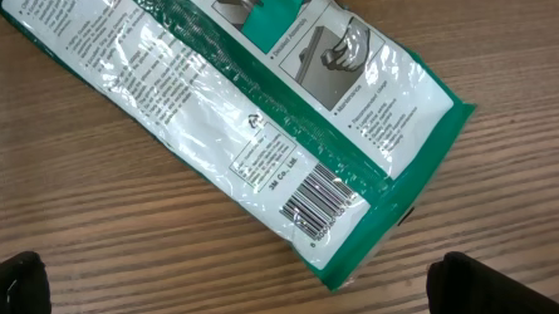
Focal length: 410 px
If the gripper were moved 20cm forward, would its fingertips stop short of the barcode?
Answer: Nope.
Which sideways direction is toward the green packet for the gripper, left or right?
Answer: Right.
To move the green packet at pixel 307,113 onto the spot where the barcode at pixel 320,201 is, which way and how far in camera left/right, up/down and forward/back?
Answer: Right 0.9cm, down 4.9cm, forward 0.7cm.
